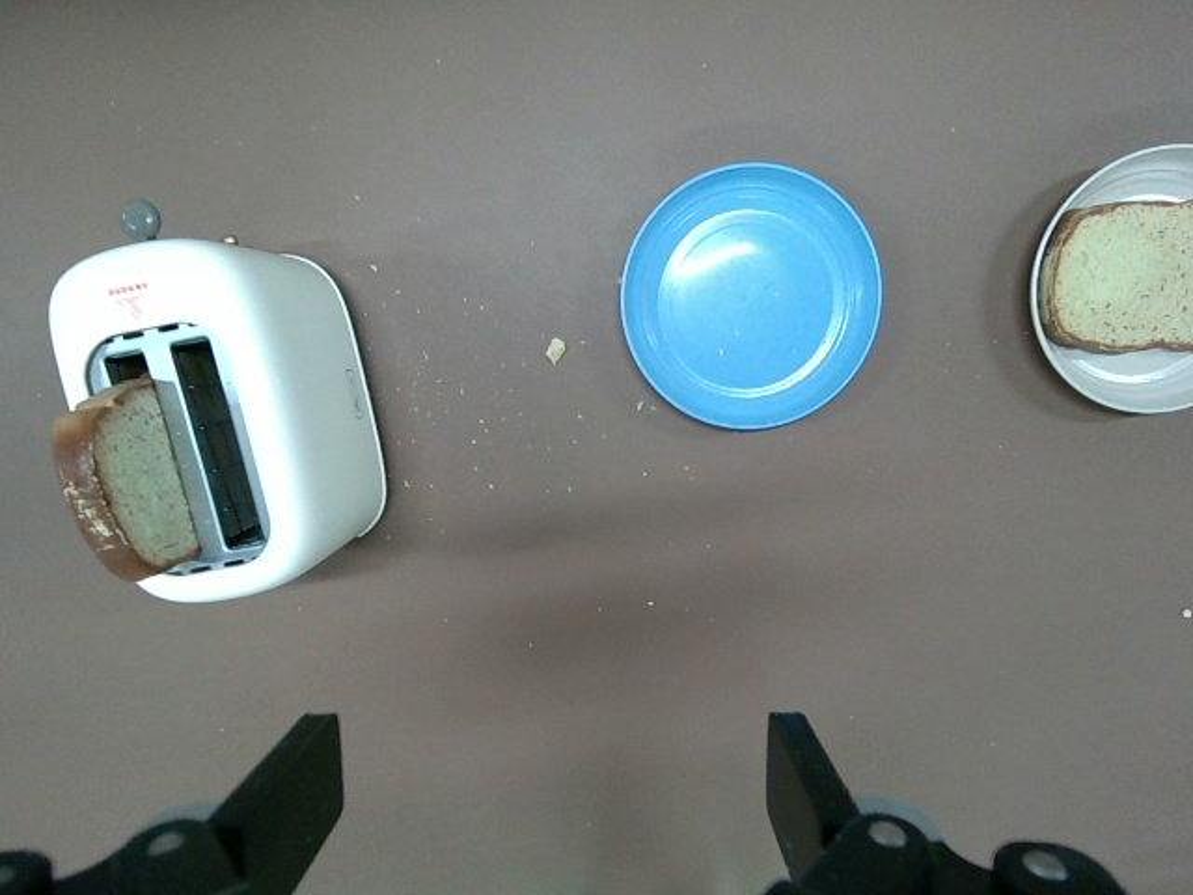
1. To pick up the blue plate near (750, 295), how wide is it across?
about 7.9 inches
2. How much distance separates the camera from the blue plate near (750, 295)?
about 22.3 inches
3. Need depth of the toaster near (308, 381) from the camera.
about 18.6 inches
